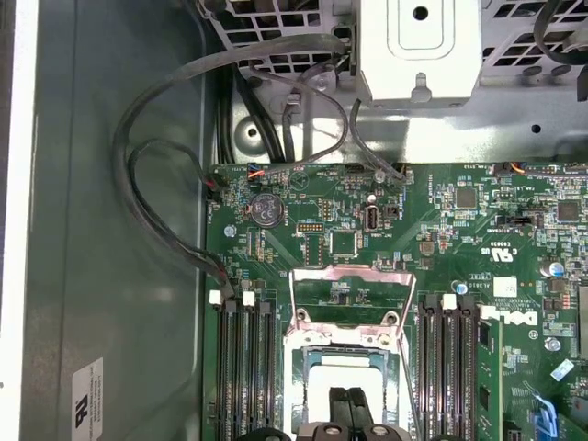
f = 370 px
Q1. How far apart are the spot at pixel (520, 306) and the spot at pixel (227, 168) in real space, point to point?
A1. 20.1 cm

Q2. depth of the spot at pixel (227, 168)
A2. 22.8 cm

Q3. The spot at pixel (359, 70) or the spot at pixel (338, 161): which one is farther away from the camera?
A3. the spot at pixel (338, 161)

Q4. Which one is closer up, the spot at pixel (561, 234) or the spot at pixel (395, 48)?
A4. the spot at pixel (395, 48)

Q5. From the camera, how far is the spot at pixel (322, 185)?
A5. 22.6 cm

Q6. How far back from the lens is the spot at pixel (520, 306)?
A6. 22.3 cm

